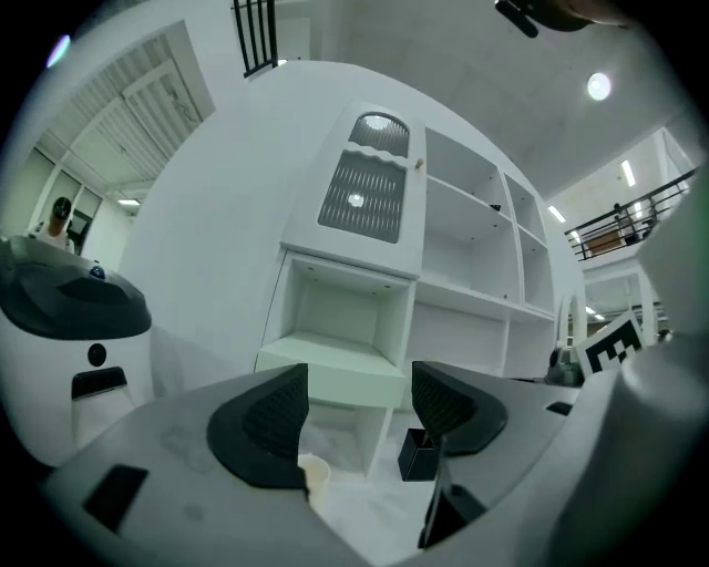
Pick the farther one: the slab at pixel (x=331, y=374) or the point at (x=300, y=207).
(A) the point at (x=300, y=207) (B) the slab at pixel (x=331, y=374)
A
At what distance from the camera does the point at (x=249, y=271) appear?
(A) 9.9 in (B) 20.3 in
B
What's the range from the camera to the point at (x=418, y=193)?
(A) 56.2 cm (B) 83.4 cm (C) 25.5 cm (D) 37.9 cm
D
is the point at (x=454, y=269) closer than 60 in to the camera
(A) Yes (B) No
A
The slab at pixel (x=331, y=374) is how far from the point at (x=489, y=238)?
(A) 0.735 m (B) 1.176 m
A
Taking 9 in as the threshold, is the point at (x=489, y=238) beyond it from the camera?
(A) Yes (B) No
A
